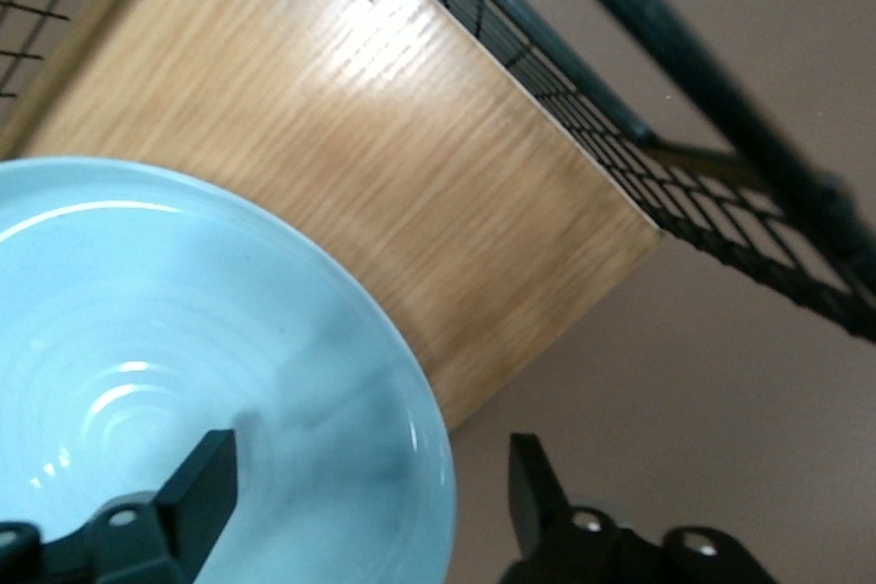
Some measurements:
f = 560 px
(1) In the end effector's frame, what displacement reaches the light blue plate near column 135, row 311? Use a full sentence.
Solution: In the tool frame, the light blue plate is offset from the fingertips by 67 millimeters to the left, 43 millimeters up and 3 millimeters back.
